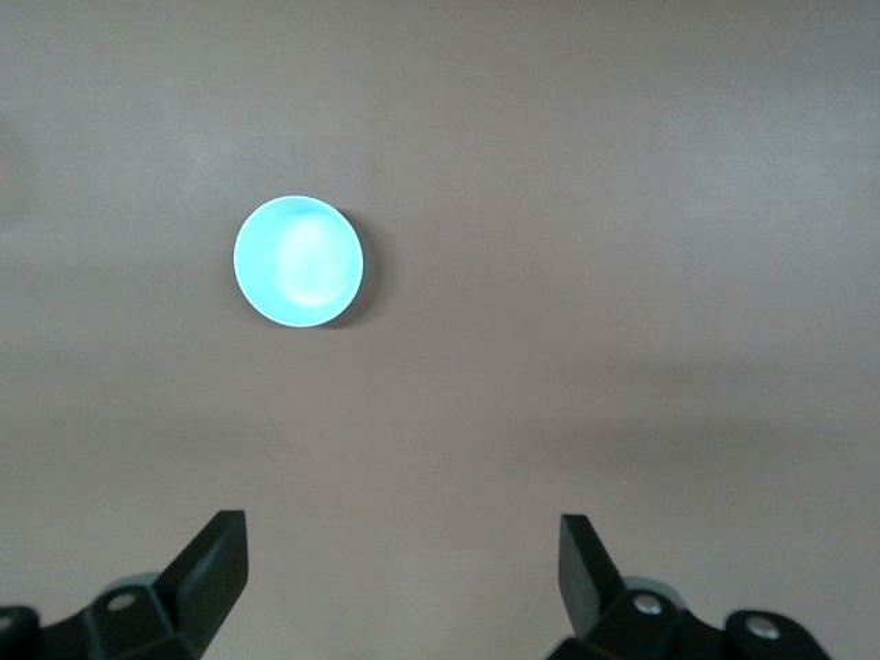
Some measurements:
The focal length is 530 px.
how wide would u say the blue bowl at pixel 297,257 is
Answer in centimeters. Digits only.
11.6

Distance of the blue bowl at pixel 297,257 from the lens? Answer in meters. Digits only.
0.524

